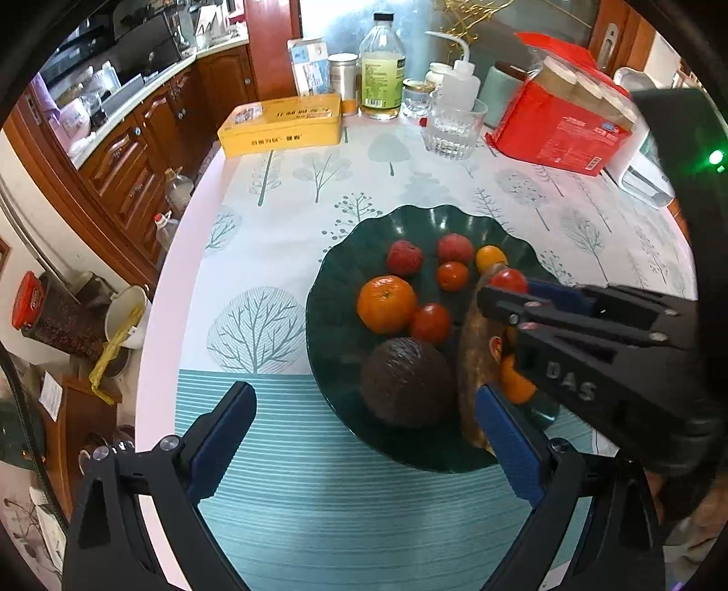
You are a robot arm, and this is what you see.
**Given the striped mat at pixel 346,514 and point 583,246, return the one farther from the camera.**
Point 583,246, by depth.

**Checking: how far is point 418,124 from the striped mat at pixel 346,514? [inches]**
About 20.8 in apart.

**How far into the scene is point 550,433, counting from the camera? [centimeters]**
Depth: 19.4 cm.

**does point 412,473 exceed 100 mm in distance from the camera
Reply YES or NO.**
YES

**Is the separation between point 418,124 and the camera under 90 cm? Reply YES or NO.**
YES

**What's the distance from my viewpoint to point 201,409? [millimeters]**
I'd estimate 201 mm.

